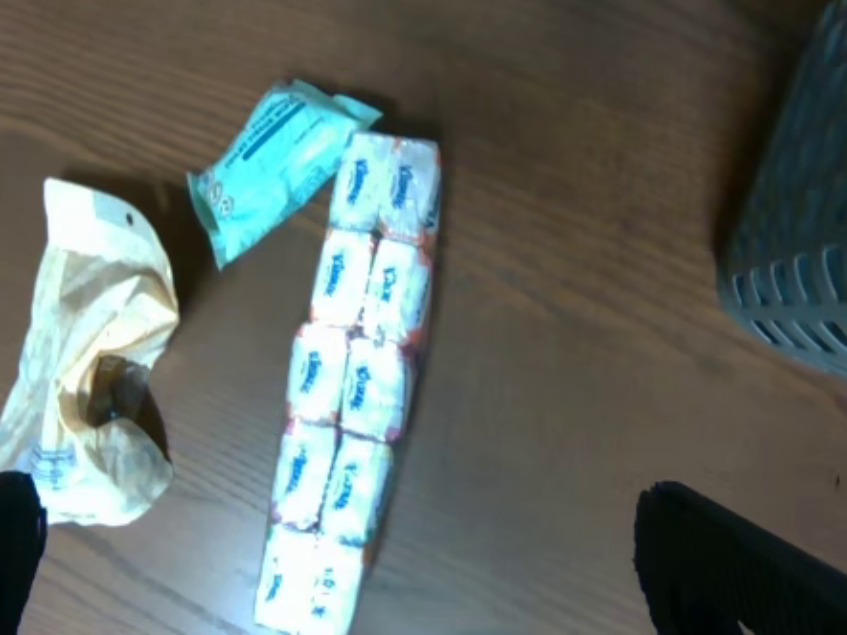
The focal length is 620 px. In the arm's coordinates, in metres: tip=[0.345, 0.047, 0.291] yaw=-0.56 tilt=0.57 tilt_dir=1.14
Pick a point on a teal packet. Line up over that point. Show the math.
Teal packet: pixel (280, 162)
Where the gripper would land: (372, 403)
Offset right in the image ≈ -0.055 m
Offset up in the image ≈ 0.139 m
Image right, in the arm's axes = (cos(yaw), sin(yaw)) = (cos(-0.56), sin(-0.56)) = (0.847, -0.531)
Image up, in the arm's axes = (-sin(yaw), cos(yaw)) = (0.531, 0.847)
Move = offset right × image right + offset up × image up = -0.055 × (0.847, -0.531) + 0.139 × (0.531, 0.847) = (0.027, 0.147) m
Target = tip + move = (0.345, 0.047) + (0.027, 0.147) = (0.372, 0.194) m
Length of the move = √(0.027² + 0.147²) = 0.149 m
Lined up before moving (within 0.02 m)? 0.149 ≥ 0.02, so no
